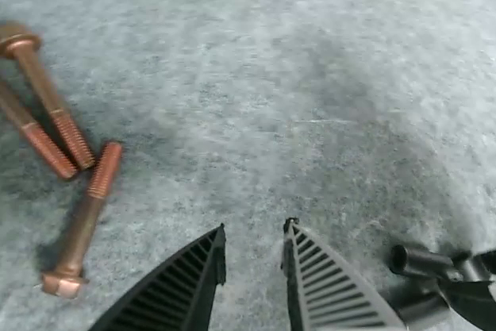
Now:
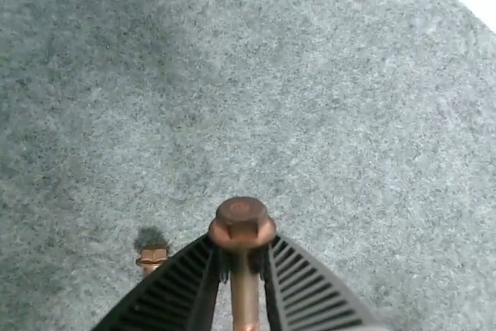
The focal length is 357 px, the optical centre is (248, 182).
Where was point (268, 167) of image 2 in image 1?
out of view
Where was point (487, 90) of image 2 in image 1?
out of view
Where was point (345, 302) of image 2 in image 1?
on the gripper
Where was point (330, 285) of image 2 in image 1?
on the gripper
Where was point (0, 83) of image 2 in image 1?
out of view
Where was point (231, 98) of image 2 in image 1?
out of view
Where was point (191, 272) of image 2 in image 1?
on the gripper
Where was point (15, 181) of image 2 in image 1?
out of view
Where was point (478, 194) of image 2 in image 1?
out of view
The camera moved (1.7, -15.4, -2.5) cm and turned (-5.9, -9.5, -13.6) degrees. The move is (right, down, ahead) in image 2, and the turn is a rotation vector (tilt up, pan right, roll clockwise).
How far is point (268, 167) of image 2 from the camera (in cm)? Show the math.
Match in image 1: out of view, so can't triangulate
Depth ≈ 23.0 cm
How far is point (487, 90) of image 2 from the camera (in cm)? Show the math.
Match in image 1: out of view, so can't triangulate
Depth ≈ 26.4 cm
